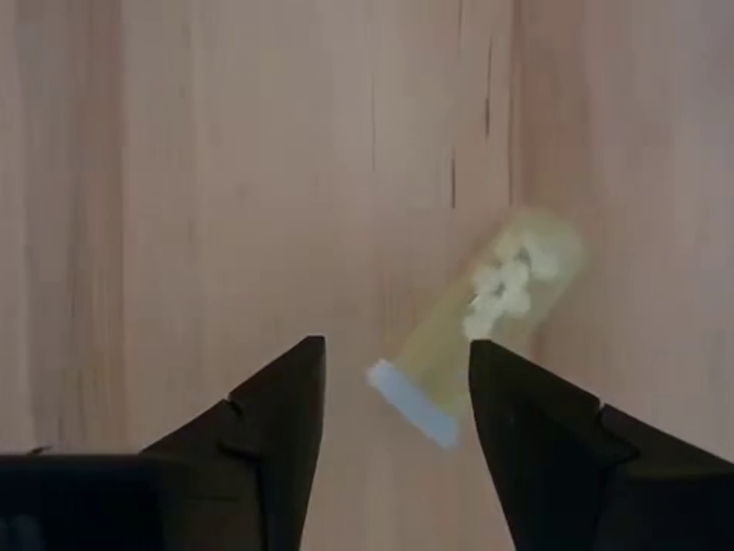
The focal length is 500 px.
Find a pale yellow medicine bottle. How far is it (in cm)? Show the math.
Pixel: (488, 320)
Edge pixels: (402, 417), (574, 228)
Size in the image = sqrt((574 - 402)^2 + (417 - 228)^2) = 256 px
Physical size: about 7.3 cm
Depth = focal length * physical size / size in the image = 500 * 7.3 / 256 = 14.3 cm
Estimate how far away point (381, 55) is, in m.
0.137
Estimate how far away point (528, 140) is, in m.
0.140
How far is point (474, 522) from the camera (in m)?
0.141
